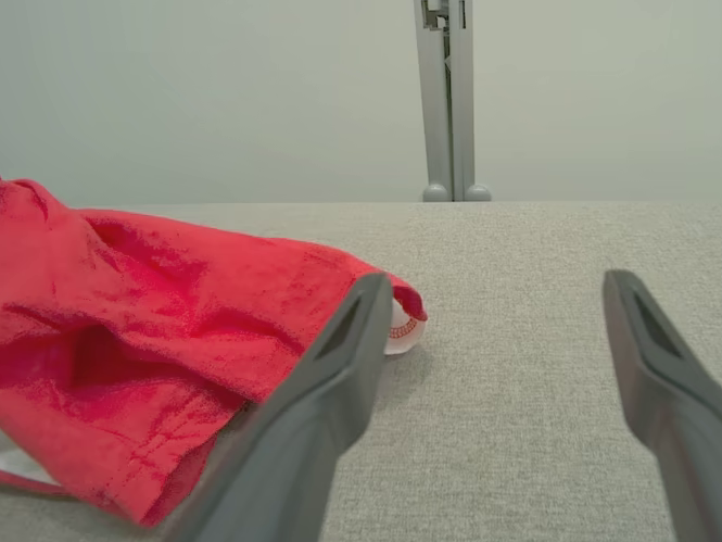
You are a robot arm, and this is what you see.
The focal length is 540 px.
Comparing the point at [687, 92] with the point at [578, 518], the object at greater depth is the point at [687, 92].
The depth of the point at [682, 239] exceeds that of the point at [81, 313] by 5 inches.
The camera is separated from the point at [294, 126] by 33 inches.
